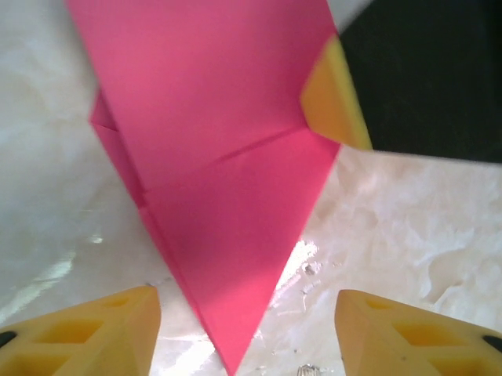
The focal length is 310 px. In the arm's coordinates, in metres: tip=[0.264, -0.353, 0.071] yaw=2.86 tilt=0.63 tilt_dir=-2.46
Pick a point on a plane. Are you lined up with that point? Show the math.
Plane: at (227, 180)
Where the gripper would land if lowered straight down: (209, 274)
Error right in the picture ≈ 0.006 m
Error up in the picture ≈ 0.041 m
Picture right, in the arm's axes = (cos(yaw), sin(yaw)) = (cos(2.86), sin(2.86)) = (-0.961, 0.278)
Picture up, in the arm's axes = (-sin(yaw), cos(yaw)) = (-0.278, -0.961)
Move = error right * picture right + error up * picture up = 0.006 * (-0.961, 0.278) + 0.041 * (-0.278, -0.961) = (-0.017, -0.038) m
Target = tip + move = (0.264, -0.353) + (-0.017, -0.038) = (0.247, -0.391) m
Length of the move = sqrt((-0.017)^2 + (-0.038)^2) = 0.042 m
Lined up (within 0.02 m)? 0.042 >= 0.02, so no
